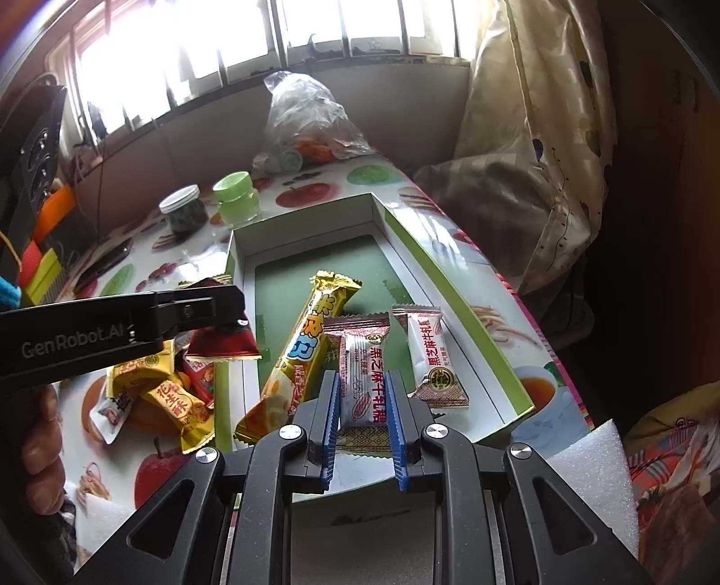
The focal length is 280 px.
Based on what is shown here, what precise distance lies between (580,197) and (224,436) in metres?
0.61

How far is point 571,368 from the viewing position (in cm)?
60.6

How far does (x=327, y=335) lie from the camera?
14.1 cm

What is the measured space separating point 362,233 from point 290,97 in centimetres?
32.0

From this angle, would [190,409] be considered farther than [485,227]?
No

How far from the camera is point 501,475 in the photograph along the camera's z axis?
0.06 meters

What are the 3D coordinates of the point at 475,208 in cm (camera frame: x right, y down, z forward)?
(23.9, -20.0, 50.7)

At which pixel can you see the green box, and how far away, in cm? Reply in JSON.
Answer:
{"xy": [468, 311], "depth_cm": 14.8}

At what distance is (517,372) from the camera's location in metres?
0.15

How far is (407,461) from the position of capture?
70 millimetres

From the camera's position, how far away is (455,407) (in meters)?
0.13

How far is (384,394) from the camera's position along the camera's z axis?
11.6cm

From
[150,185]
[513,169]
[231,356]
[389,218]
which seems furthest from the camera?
[150,185]

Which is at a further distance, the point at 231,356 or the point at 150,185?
the point at 150,185

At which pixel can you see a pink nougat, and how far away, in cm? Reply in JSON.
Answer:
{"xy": [362, 380], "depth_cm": 11.9}

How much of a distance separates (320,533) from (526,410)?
11.6 centimetres

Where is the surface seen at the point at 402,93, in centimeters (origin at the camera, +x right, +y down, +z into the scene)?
(9.9, -49.1, 49.6)

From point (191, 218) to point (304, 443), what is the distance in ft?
1.32

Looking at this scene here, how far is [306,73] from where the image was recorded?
1.431 feet

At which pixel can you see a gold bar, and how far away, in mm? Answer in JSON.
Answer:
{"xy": [306, 342], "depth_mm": 159}
